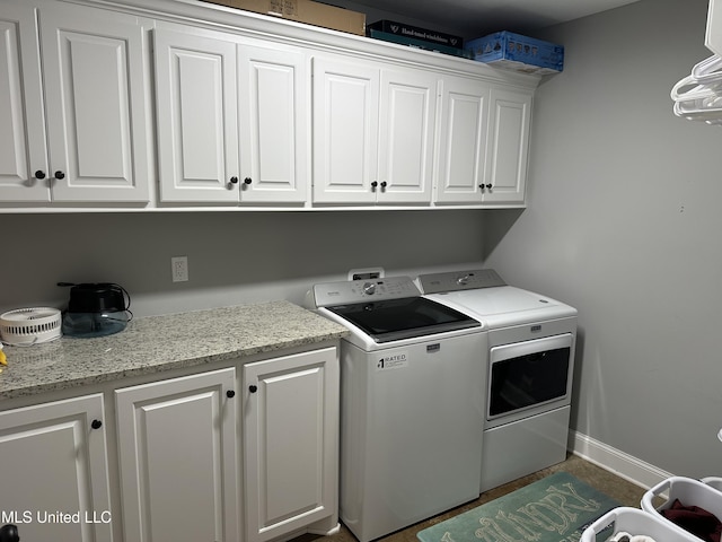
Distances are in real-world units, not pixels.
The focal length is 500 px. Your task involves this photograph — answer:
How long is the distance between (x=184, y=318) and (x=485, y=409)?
4.87 feet

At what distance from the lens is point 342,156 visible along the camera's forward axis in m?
2.30

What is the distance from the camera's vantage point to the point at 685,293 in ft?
7.84

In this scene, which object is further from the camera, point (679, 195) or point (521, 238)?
point (521, 238)

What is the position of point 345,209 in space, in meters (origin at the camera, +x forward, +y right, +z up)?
(2.36, -0.07, 0.29)

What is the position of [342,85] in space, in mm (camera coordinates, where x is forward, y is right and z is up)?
(2229, -83, 829)

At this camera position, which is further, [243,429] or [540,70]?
[540,70]

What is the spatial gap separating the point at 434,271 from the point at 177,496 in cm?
195

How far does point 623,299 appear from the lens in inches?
104

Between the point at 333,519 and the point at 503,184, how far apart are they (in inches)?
78.4

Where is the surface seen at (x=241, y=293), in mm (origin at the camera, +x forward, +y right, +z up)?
(2465, -588, -109)

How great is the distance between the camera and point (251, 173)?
2.07m

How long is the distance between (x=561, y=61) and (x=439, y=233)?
1.17m

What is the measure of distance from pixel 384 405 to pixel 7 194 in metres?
1.57

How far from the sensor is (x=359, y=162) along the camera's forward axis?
235 centimetres

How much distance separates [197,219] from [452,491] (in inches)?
69.3

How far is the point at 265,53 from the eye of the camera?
2016 mm

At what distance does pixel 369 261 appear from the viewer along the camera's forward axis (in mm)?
2869

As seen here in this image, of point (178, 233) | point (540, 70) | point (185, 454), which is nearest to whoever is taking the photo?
point (185, 454)

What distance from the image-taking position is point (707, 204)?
228 cm

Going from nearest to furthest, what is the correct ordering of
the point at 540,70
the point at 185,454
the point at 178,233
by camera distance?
the point at 185,454, the point at 178,233, the point at 540,70

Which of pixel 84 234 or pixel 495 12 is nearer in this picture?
pixel 84 234

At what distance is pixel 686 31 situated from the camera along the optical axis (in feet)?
7.46
